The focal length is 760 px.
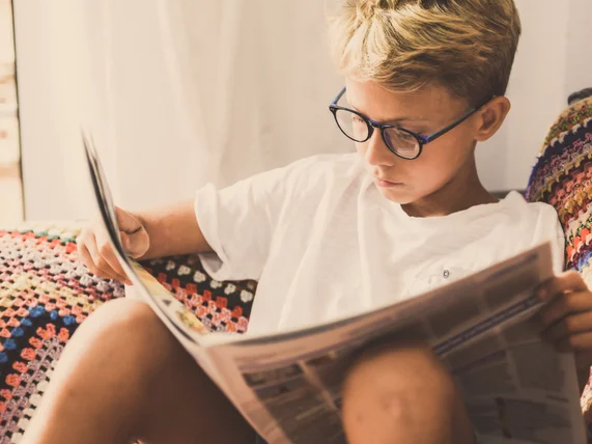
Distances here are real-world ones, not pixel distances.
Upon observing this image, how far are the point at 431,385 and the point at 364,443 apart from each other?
76 mm

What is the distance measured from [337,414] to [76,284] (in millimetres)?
468

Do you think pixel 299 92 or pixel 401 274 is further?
pixel 299 92

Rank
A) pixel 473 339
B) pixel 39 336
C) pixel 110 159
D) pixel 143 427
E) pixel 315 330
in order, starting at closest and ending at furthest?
1. pixel 315 330
2. pixel 473 339
3. pixel 143 427
4. pixel 39 336
5. pixel 110 159

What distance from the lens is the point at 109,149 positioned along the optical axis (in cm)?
123

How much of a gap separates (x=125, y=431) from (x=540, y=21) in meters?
1.02

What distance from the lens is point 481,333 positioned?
0.69 m

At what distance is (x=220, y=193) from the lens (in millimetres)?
1019

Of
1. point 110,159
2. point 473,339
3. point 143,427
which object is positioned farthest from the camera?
point 110,159

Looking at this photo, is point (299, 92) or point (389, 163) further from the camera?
point (299, 92)

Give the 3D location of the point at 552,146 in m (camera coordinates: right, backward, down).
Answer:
(0.35, -1.03, -0.10)

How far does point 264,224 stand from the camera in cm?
101

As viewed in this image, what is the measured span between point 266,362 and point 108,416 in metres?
0.26

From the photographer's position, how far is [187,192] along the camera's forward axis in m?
1.27

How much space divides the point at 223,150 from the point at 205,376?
0.50 metres

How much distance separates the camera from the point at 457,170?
0.95 metres

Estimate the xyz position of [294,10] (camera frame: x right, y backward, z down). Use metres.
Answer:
(0.00, -1.26, -0.35)

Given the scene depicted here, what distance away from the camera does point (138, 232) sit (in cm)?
97

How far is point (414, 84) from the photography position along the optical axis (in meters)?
0.84

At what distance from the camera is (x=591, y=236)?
33.3 inches

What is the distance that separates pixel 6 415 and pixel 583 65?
3.68 ft

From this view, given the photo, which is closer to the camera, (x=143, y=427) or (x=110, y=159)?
(x=143, y=427)

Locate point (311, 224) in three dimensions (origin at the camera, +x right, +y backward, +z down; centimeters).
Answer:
(2, -99, 0)
